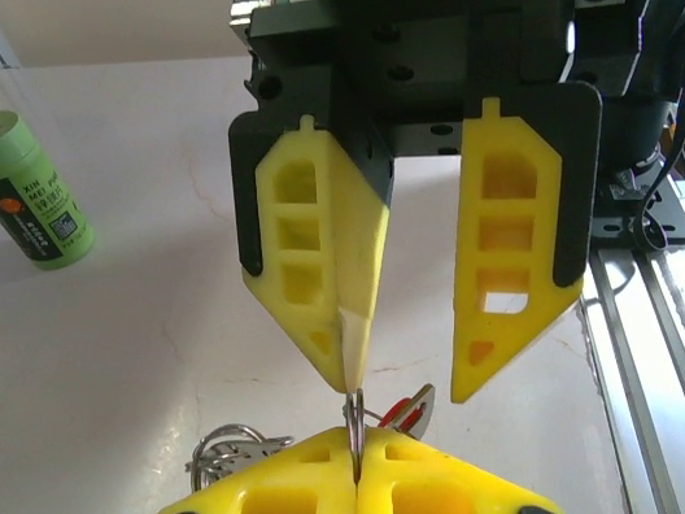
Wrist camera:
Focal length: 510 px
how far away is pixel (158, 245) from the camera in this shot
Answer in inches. It's roughly 15.5 in from the lens.
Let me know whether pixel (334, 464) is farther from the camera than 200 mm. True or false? False.
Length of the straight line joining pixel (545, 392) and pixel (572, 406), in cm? Close to 1.5 cm.
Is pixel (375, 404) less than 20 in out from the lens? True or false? True.
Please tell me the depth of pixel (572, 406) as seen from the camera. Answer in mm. 265 mm or so.
